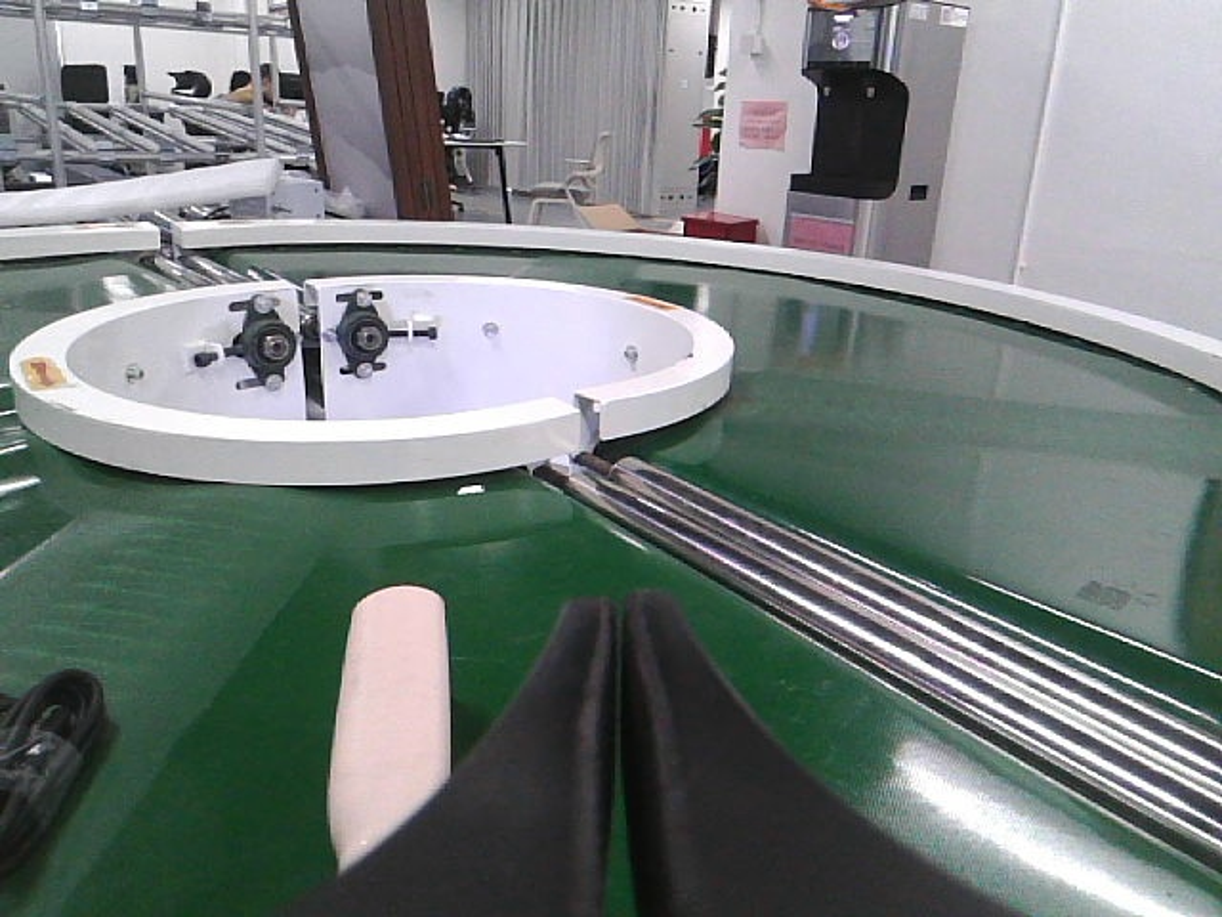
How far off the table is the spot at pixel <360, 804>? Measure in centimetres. 5.5 cm
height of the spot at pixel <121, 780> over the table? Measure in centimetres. 0.0 cm
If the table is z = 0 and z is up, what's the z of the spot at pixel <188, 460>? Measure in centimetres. 2.0 cm
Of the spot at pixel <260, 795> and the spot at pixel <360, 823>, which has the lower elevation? the spot at pixel <260, 795>
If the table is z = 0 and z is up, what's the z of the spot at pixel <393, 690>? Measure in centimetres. 5.7 cm
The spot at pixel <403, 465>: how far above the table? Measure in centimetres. 2.0 cm
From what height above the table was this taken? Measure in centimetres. 26.0 cm
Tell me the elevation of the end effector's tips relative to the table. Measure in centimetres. 19.2 cm
